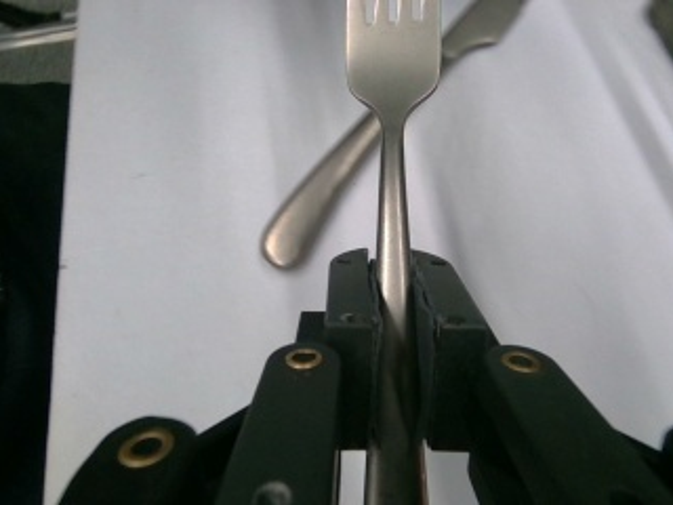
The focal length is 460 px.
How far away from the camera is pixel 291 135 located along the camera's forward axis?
7.40 inches

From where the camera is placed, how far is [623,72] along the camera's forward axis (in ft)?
0.64

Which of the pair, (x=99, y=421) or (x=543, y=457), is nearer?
(x=543, y=457)

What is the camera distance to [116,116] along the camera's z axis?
19.6cm

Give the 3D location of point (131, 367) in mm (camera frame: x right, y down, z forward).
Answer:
(-69, 39, 154)

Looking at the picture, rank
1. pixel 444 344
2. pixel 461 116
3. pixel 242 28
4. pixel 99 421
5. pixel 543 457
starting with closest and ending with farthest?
pixel 543 457
pixel 444 344
pixel 99 421
pixel 461 116
pixel 242 28

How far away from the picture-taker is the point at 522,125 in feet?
0.61

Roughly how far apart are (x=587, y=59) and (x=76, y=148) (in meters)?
0.22

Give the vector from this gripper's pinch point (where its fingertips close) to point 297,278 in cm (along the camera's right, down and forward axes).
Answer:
(-2.4, 0.3, 5.2)

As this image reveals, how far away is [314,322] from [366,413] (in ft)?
0.07

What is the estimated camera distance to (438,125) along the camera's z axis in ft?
0.61

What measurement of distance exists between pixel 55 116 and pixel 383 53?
0.25 metres

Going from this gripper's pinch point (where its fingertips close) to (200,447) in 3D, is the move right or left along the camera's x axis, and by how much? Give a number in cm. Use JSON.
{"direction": "left", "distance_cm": 2.7}

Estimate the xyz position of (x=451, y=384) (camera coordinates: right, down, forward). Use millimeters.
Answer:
(19, 22, 75)

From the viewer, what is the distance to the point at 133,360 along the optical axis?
155 mm

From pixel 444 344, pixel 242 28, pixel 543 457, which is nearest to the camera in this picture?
pixel 543 457

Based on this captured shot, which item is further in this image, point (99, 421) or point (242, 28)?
point (242, 28)

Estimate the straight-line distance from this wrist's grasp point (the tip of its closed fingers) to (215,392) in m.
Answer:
0.07

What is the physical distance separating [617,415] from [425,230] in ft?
0.28

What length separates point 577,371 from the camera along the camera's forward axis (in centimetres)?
14.7

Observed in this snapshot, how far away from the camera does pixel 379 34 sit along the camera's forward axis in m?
0.12

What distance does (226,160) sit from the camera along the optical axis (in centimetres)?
18.5

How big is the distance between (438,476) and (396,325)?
0.06 m

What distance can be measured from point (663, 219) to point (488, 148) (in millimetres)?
68

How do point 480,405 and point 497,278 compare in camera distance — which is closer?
point 480,405

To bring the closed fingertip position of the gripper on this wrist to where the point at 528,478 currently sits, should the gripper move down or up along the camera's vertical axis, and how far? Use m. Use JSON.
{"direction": "down", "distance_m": 0.020}

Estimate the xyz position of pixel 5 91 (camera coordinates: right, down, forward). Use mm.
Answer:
(-215, -105, 296)
